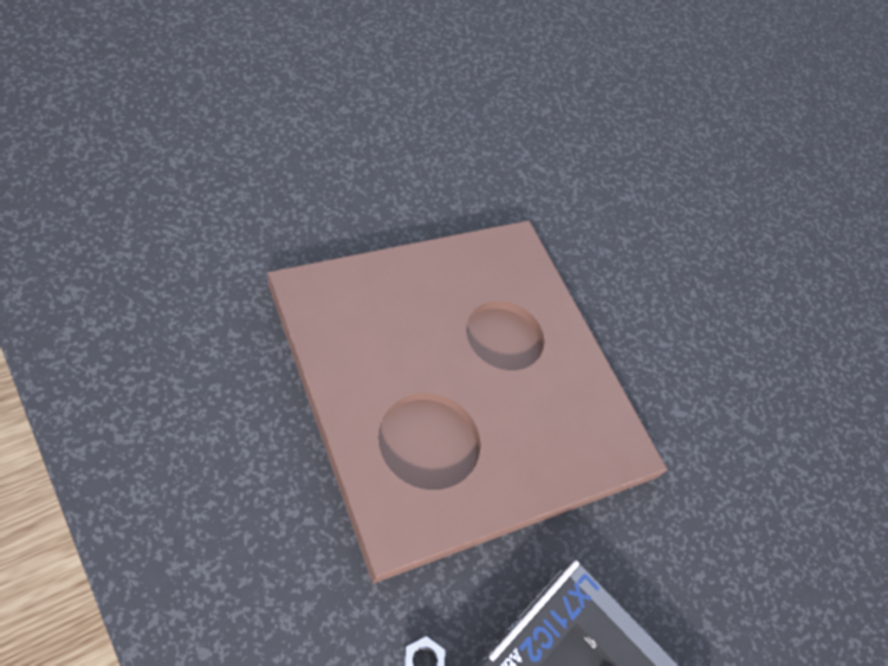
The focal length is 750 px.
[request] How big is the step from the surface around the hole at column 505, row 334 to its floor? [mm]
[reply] 6
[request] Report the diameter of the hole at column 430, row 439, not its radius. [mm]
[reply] 40
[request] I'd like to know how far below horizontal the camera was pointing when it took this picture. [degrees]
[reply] 56
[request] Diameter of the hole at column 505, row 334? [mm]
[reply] 35
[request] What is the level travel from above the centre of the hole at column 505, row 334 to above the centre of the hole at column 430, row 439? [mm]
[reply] 61
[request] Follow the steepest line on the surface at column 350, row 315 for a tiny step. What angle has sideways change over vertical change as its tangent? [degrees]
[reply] 90
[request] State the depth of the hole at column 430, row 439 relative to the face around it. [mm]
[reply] 6
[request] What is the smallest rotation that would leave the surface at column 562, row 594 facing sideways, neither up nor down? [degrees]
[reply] 90
